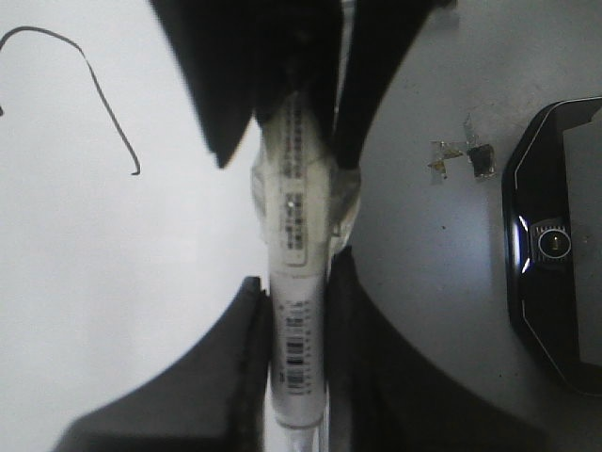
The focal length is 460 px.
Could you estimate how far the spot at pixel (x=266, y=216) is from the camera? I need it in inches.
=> 4.2
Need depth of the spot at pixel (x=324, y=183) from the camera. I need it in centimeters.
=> 10.3
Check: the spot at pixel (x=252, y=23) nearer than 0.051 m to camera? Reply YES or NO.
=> NO
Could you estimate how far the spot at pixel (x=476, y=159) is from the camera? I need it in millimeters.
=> 1002
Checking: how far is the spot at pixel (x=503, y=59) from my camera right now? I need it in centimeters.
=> 100.4
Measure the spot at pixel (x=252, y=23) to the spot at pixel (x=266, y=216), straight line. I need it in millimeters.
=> 42
